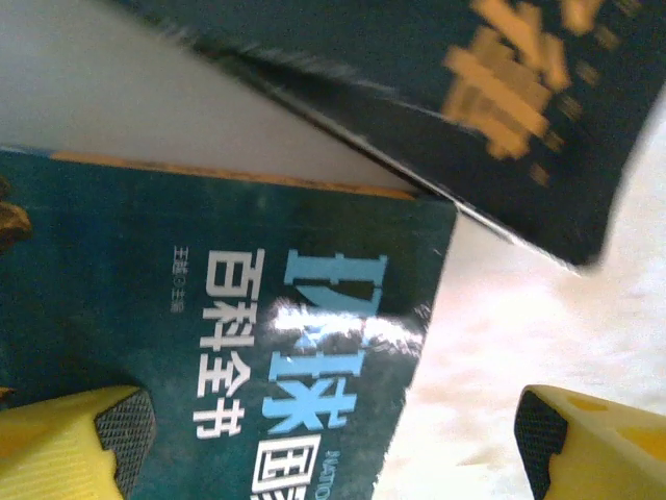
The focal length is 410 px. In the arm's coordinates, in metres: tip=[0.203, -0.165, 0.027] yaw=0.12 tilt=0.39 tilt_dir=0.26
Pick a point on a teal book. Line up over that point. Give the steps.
Teal book: pixel (208, 345)
Going straight down, the gripper lands at: (312, 373)
Error right in the picture ≈ -0.025 m
Error up in the picture ≈ 0.013 m
Picture right, in the arm's axes = (cos(yaw), sin(yaw)) = (cos(0.12), sin(0.12)) = (0.993, 0.120)
Picture up, in the arm's axes = (-sin(yaw), cos(yaw)) = (-0.120, 0.993)
Move = error right × picture right + error up × picture up = -0.025 × (0.993, 0.120) + 0.013 × (-0.120, 0.993) = (-0.026, 0.010) m
Goal = tip + move = (0.203, -0.165) + (-0.026, 0.010) = (0.177, -0.155) m
Distance to move = √((-0.026)² + 0.010²) = 0.028 m
Lined up before the move (within 0.02 m)? 0.028 ≥ 0.02, so no
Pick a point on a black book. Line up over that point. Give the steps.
Black book: pixel (469, 94)
Going straight down, the gripper lands at: (312, 373)
Error right in the picture ≈ 0.032 m
Error up in the picture ≈ 0.066 m
Picture right, in the arm's axes = (cos(yaw), sin(yaw)) = (cos(0.12), sin(0.12)) = (0.993, 0.120)
Picture up, in the arm's axes = (-sin(yaw), cos(yaw)) = (-0.120, 0.993)
Move = error right × picture right + error up × picture up = 0.032 × (0.993, 0.120) + 0.066 × (-0.120, 0.993) = (0.024, 0.069) m
Goal = tip + move = (0.203, -0.165) + (0.024, 0.069) = (0.227, -0.096) m
Distance to move = √(0.024² + 0.069²) = 0.073 m
Lined up before the move (within 0.02 m)? 0.073 ≥ 0.02, so no
